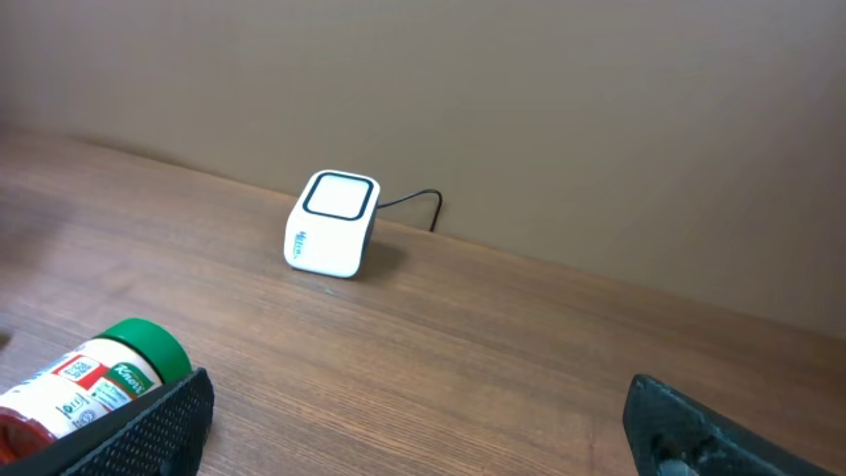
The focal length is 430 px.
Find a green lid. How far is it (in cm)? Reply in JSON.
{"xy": [136, 332], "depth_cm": 27.4}
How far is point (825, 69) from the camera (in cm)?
46.1
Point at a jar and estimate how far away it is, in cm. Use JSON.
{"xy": [134, 358], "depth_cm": 25.8}
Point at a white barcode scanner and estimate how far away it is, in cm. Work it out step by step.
Pixel: (333, 213)
Edges: (292, 214), (370, 231)
Size in the image = √((370 − 292)² + (231 − 214)²) = 80 px
Actual size ≈ 9.2 cm
Depth = focal length × actual size / size in the image = 430 × 9.2 / 80 = 49.4 cm
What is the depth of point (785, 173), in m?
0.507
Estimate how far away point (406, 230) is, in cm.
64.3
